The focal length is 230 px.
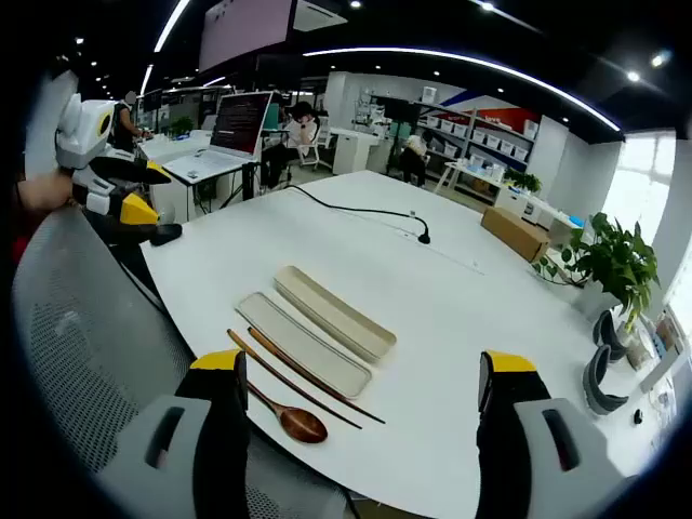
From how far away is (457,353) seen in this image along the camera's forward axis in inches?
13.27

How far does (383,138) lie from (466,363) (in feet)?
14.634

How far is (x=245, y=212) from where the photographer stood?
615mm

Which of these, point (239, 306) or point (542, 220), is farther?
point (542, 220)

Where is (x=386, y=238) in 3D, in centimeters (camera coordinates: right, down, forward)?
(8.0, -4.1, 63.0)

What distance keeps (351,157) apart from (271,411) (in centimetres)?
386.7

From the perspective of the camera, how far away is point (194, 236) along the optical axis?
18.56 inches

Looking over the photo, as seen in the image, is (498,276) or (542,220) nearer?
(498,276)

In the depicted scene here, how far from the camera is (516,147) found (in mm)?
3881

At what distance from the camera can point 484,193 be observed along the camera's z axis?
4.354 m

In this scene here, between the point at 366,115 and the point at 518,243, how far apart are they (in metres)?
5.830

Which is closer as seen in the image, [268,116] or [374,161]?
[268,116]

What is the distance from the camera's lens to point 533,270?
645 mm

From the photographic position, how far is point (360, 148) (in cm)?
362.2

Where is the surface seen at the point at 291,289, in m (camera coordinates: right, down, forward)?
(-0.115, 0.063, 0.385)

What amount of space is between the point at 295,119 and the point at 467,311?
259.4cm

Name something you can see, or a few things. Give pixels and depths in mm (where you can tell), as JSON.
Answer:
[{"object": "wooden spoon", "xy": [284, 414], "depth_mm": 207}, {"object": "flat tray", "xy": [303, 345], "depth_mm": 308}, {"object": "black cable", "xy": [357, 210]}]

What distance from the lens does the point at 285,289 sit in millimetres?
380
